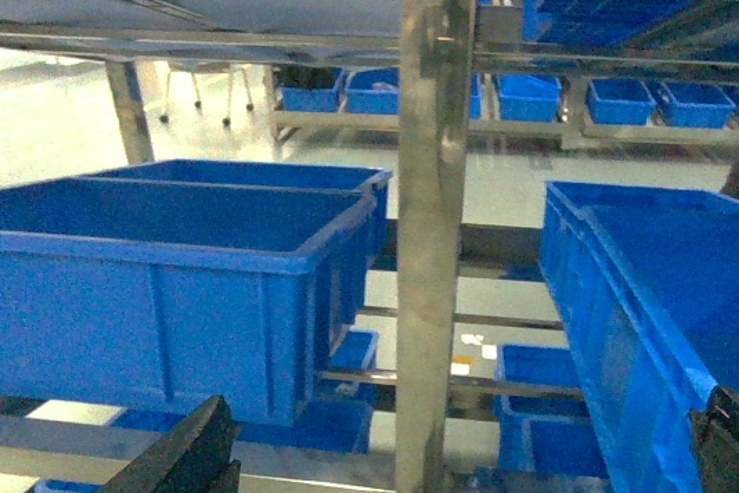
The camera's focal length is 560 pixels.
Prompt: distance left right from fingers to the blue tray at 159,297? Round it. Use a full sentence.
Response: The off-center distance of the blue tray at 159,297 from the gripper centerline is 23 centimetres left.

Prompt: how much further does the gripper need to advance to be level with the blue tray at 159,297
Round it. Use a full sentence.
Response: The approach depth from the fingertips to the blue tray at 159,297 is about 34 centimetres.

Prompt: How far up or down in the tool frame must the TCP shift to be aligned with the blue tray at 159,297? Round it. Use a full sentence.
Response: In the gripper's frame, the vertical correction needed to align with the blue tray at 159,297 is 18 centimetres down.

